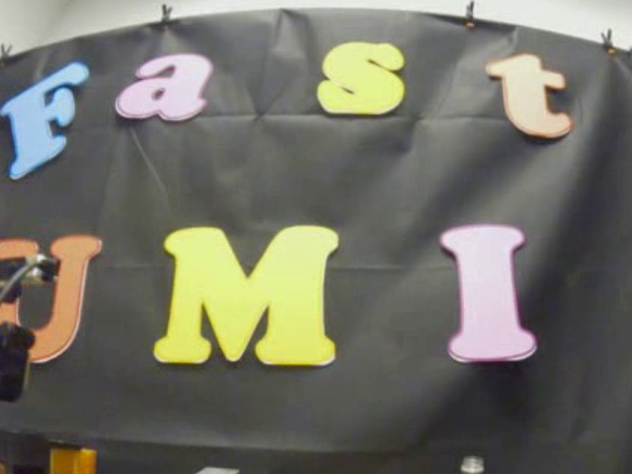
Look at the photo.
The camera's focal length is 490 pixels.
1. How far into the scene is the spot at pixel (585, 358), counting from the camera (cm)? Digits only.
78.7
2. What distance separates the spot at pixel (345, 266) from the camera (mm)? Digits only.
919
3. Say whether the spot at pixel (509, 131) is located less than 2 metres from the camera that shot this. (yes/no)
yes
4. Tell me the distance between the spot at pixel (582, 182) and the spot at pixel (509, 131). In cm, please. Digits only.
21.0
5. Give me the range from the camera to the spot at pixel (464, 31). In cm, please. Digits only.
118.9
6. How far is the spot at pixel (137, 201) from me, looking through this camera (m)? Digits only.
1.003
